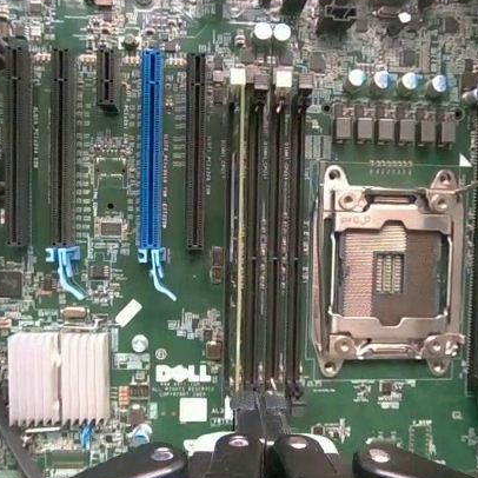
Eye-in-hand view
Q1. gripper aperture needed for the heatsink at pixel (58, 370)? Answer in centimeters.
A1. I'd say 4.5 centimeters.

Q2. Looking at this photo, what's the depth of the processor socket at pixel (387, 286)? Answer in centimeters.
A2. About 22.7 centimeters.

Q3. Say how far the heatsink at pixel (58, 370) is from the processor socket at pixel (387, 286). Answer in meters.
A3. About 0.162 meters.

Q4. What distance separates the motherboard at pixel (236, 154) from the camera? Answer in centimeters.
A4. I'd say 21.0 centimeters.

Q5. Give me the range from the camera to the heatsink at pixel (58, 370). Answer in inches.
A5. 8.4 inches.

